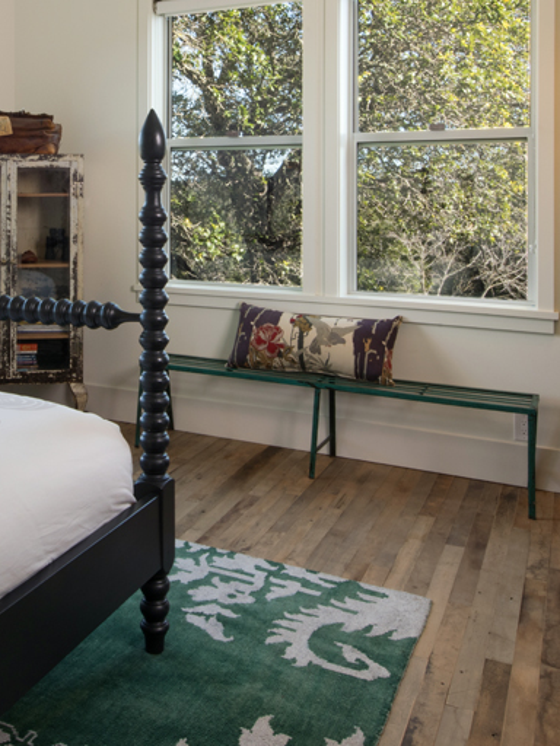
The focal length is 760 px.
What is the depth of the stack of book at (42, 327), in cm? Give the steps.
Edges: (16, 327), (68, 328)
Actual span ≈ 27.8 cm
Apparent span = √((68 - 16)² + (328 - 327)²) = 52 px
Depth = focal length × actual span / apparent span = 760 × 27.8 / 52 = 406.3 cm
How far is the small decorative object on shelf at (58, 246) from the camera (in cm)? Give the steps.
Edges: (57, 227), (57, 261)
Actual span ≈ 17.5 cm
Apparent span = 261 - 227 = 34 px
Depth = focal length × actual span / apparent span = 760 × 17.5 / 34 = 391.2 cm
